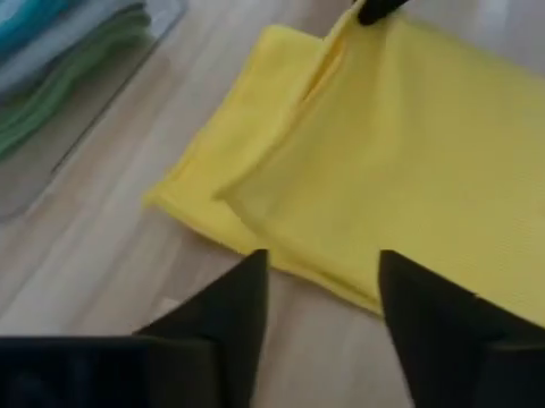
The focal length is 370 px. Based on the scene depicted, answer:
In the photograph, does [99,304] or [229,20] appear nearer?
[99,304]

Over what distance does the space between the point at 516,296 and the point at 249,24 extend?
0.255 metres

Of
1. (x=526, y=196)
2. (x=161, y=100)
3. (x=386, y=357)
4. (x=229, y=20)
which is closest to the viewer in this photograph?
(x=386, y=357)

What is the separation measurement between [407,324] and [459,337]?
0.022 m

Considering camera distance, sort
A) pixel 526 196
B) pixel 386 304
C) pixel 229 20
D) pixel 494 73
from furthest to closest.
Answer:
1. pixel 229 20
2. pixel 494 73
3. pixel 526 196
4. pixel 386 304

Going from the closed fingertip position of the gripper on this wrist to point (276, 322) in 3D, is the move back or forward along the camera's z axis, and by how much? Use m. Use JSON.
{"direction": "forward", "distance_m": 0.060}

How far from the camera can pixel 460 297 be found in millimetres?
72

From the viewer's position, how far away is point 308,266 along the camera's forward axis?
177 millimetres

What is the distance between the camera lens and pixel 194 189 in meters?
0.204

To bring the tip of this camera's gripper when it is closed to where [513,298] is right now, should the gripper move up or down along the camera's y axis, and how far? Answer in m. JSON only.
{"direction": "down", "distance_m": 0.022}

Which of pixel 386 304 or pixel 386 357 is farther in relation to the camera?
pixel 386 357

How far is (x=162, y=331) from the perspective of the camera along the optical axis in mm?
61

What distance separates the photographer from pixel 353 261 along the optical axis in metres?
0.175

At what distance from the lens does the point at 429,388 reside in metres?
0.073

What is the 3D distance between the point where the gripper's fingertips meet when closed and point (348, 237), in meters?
0.076

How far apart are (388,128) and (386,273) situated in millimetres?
125

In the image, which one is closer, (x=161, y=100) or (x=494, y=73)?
(x=494, y=73)

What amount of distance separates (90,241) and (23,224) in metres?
0.045

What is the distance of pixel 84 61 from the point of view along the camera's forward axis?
25.6 cm

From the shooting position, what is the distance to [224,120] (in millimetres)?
227

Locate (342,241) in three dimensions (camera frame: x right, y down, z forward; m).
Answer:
(0.035, 0.019, 0.180)

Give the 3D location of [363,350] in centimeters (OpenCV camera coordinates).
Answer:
(4.0, 6.4, 15.7)

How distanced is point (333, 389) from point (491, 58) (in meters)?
0.211

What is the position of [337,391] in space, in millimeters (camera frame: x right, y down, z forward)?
(27, 79, 150)

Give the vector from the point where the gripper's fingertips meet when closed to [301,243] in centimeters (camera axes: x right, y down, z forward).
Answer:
(-0.3, -0.1, 7.2)

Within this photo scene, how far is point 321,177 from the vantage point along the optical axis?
0.194 meters

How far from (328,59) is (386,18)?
0.041m
